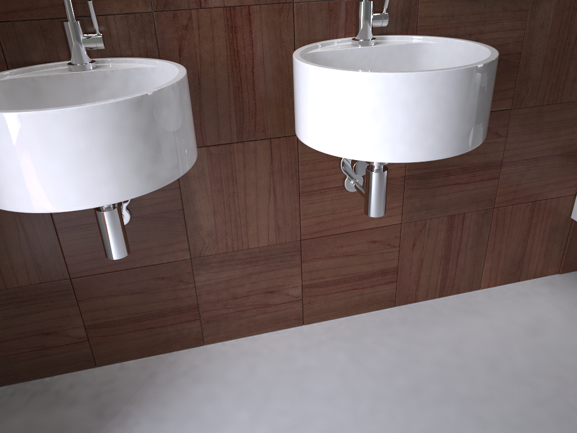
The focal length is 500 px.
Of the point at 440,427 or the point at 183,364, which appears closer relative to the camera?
the point at 440,427

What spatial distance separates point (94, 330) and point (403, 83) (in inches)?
42.3

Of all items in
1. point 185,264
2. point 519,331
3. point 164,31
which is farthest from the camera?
point 519,331

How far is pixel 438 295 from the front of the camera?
1685mm

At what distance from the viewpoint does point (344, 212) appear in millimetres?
1439

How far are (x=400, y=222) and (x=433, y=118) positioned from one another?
0.64m

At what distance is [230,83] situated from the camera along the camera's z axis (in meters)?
1.19

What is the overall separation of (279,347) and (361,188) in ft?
1.81

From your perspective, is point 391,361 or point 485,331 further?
point 485,331

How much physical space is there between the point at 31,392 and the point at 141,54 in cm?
98

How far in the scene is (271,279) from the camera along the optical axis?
1481 millimetres

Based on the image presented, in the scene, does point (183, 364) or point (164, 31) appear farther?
point (183, 364)

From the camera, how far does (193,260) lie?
1.39 meters

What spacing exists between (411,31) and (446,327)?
0.89 meters

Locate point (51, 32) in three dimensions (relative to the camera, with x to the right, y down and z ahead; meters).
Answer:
(-0.50, -0.39, 1.05)

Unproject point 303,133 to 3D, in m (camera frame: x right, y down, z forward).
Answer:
(0.03, -0.17, 1.04)

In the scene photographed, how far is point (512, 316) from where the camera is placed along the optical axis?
1600 millimetres

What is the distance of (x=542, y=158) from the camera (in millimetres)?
1532

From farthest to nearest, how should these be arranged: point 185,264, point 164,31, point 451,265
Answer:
point 451,265 → point 185,264 → point 164,31

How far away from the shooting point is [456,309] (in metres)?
1.64

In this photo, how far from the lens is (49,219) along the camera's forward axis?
4.04 ft

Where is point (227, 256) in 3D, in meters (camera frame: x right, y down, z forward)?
(-0.17, 0.11, 1.41)

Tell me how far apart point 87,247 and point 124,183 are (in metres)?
0.54
